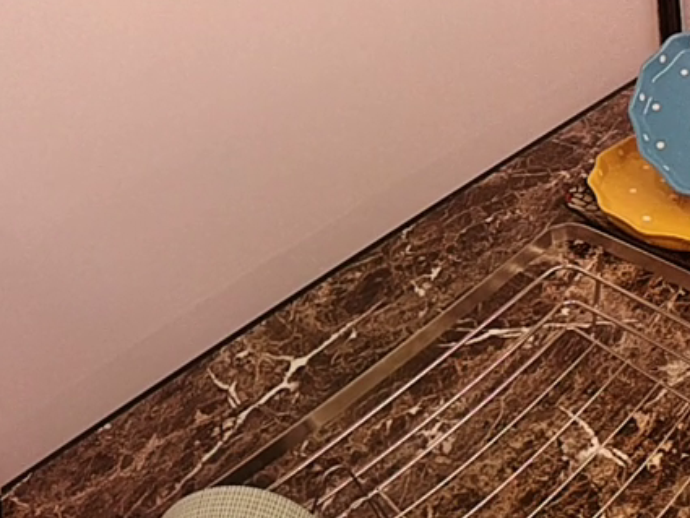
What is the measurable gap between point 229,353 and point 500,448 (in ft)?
0.962

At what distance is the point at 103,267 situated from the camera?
50.0 centimetres

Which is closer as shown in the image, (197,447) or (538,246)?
(197,447)

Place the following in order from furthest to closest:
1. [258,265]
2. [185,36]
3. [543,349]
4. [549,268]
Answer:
1. [258,265]
2. [549,268]
3. [185,36]
4. [543,349]

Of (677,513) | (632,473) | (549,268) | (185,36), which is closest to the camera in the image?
(677,513)

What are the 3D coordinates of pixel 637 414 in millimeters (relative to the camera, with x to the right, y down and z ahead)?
(210, 108, 350)

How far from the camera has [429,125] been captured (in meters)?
0.626

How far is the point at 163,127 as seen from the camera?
0.481 meters

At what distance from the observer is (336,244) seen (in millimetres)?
623

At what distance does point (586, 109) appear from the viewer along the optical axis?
74.7 cm

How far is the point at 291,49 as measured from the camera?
1.684 feet

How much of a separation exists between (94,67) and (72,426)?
372 mm

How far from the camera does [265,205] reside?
0.563 metres

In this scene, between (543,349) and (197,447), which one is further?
(197,447)

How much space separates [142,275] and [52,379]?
0.483 ft

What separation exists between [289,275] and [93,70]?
29.9cm

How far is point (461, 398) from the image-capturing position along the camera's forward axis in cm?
41.6

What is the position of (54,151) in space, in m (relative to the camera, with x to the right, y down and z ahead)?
(-0.254, -0.097, 0.439)

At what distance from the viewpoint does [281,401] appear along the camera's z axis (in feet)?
1.555

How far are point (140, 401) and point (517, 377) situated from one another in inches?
14.50

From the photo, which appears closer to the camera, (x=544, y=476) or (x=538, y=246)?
(x=544, y=476)

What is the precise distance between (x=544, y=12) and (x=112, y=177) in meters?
0.558

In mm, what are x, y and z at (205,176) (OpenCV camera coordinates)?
(-133, -80, 519)
